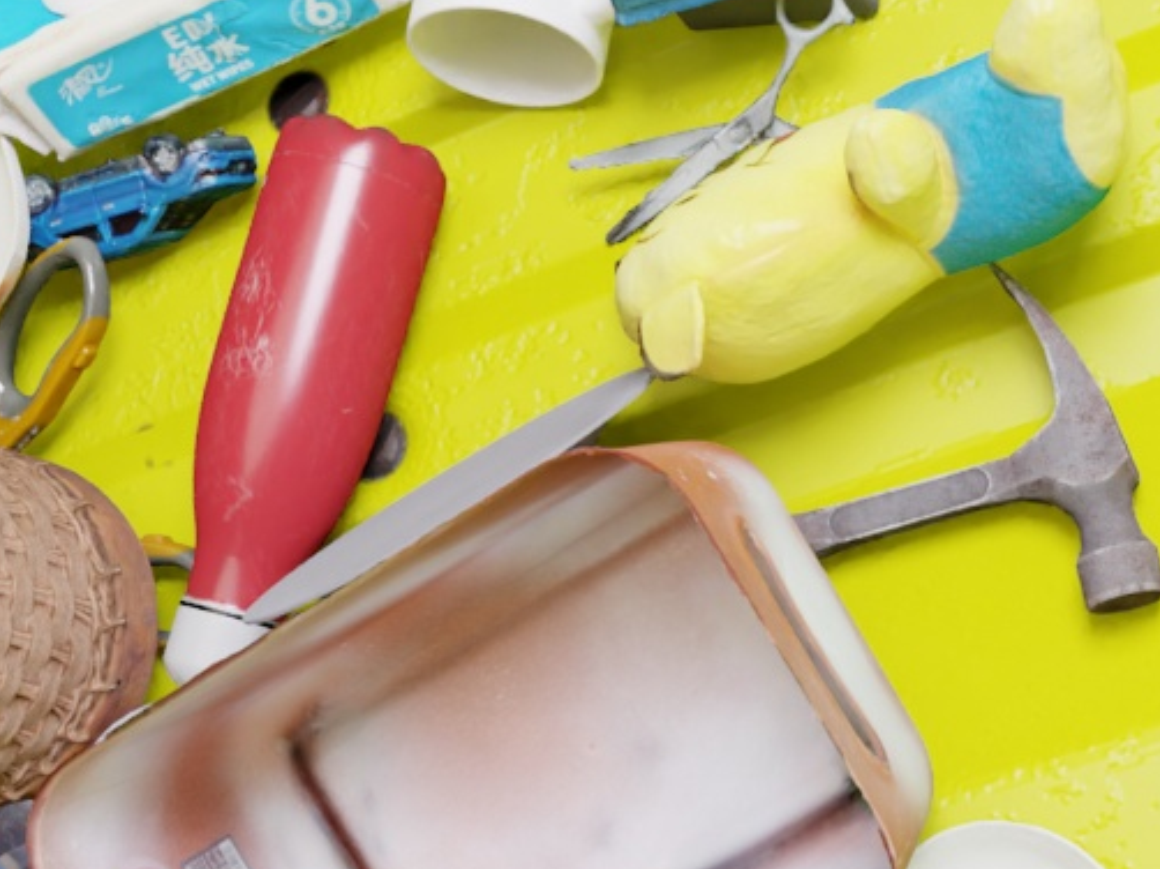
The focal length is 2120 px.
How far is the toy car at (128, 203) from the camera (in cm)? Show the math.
Opposite edges: (30, 232), (257, 159)
Real span across the view ~ 10.5 cm
Span in pixels = sqrt((257 - 30)**2 + (232 - 159)**2) = 238 px
Depth = focal length * real span / span in pixels = 2120 * 10.5 / 238 = 93.5 cm
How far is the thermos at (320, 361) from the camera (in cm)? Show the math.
Opposite edges: (345, 123), (187, 682)
Real span across the view ~ 23.7 cm
Span in pixels = sqrt((345 - 187)**2 + (682 - 123)**2) = 581 px
Depth = focal length * real span / span in pixels = 2120 * 23.7 / 581 = 86.5 cm
